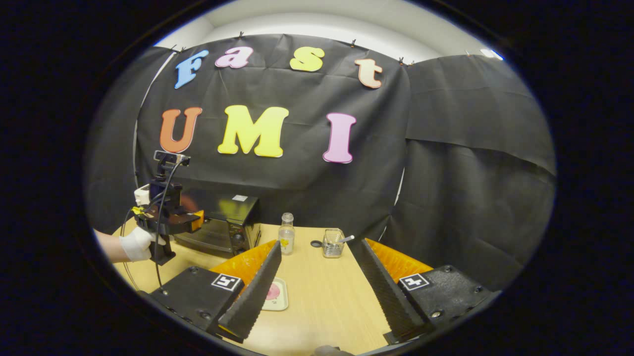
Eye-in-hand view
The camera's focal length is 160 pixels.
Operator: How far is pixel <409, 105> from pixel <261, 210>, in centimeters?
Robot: Close to 120.0 cm.
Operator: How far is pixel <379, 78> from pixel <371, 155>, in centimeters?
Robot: Close to 63.9 cm.
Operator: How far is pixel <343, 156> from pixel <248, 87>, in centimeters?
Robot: Close to 70.5 cm.
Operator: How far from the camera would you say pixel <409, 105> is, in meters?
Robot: Around 0.827 m.
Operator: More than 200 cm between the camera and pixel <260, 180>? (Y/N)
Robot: N.
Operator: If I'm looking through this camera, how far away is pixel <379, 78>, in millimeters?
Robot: It's about 786 mm away.
